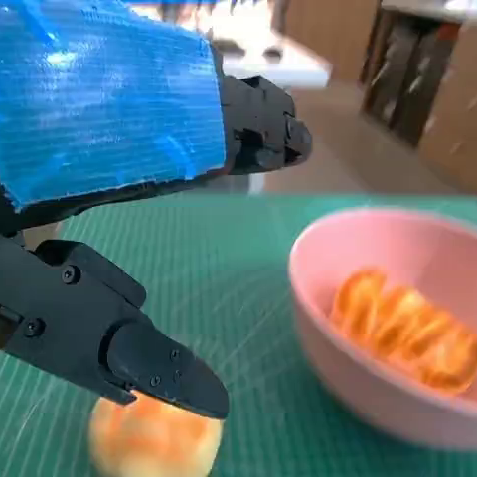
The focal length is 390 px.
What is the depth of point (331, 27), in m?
3.009
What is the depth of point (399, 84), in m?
2.555
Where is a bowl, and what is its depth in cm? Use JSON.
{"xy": [473, 273], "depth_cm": 31.1}
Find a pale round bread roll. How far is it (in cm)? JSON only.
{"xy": [149, 437], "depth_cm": 20.8}
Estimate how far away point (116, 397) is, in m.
0.090
